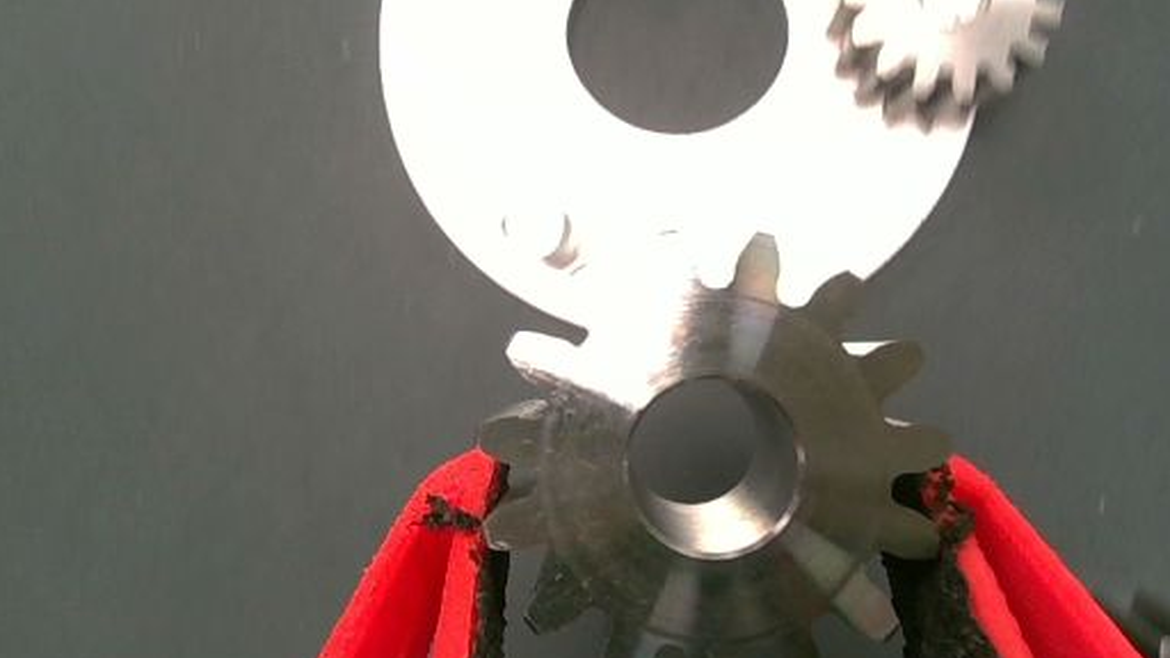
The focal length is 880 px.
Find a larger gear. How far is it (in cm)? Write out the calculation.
Location: (709, 581)
Endpoints: (543, 560), (888, 420)
Size in pixels = √((888 − 543)² + (560 − 420)²) = 372 px
True size ≈ 3.3 cm
Depth = focal length × true size ÷ size in pixels = 880 × 3.3 ÷ 372 = 7.8 cm
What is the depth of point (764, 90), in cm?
20.9
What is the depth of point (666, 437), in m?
0.207
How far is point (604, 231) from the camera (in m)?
0.206
